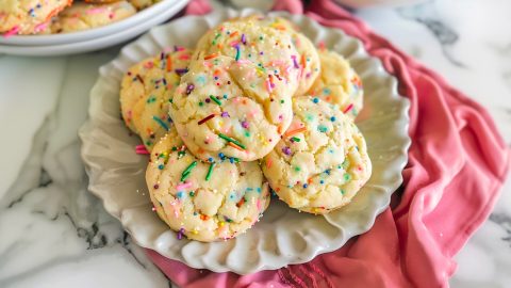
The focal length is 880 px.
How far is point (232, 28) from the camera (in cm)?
58.4
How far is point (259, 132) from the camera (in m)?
0.521
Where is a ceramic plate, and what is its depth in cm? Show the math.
Location: (278, 218)
Opposite edges: (83, 157), (402, 163)
Span in pixels = √((402 - 83)² + (163 - 157)²) = 319 px
Actual span ≈ 20.2 cm
Depth = focal length × actual span / span in pixels = 880 × 20.2 / 319 = 55.7 cm
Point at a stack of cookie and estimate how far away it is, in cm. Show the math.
Location: (246, 127)
Opposite edges: (133, 131), (355, 116)
Span in pixels = √((355 - 133)² + (131 - 116)²) = 223 px
Actual span ≈ 13.5 cm
Depth = focal length × actual span / span in pixels = 880 × 13.5 / 223 = 53.3 cm
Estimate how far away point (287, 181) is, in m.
0.527
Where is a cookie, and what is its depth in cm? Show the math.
Location: (230, 109)
Opposite edges: (174, 96), (290, 122)
Span in pixels = √((290 - 174)² + (122 - 96)²) = 119 px
Actual span ≈ 7.1 cm
Depth = focal length × actual span / span in pixels = 880 × 7.1 / 119 = 52.5 cm
